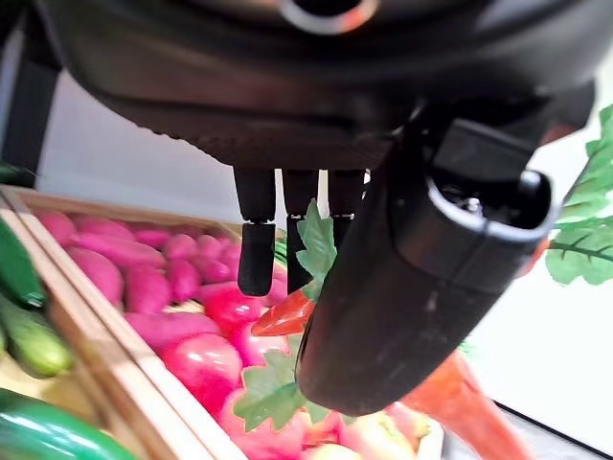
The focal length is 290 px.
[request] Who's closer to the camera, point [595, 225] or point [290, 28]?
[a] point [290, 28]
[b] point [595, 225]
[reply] [a]
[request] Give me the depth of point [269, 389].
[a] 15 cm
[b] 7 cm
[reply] [a]
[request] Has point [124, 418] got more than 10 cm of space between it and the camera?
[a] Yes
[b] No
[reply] [a]
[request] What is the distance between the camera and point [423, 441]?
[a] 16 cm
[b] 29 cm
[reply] [b]
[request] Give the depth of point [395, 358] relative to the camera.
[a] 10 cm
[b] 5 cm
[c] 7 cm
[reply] [c]
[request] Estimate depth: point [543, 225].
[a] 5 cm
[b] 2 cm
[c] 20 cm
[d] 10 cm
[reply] [a]
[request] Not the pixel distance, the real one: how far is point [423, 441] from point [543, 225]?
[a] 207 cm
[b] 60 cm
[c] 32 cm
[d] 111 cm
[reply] [c]
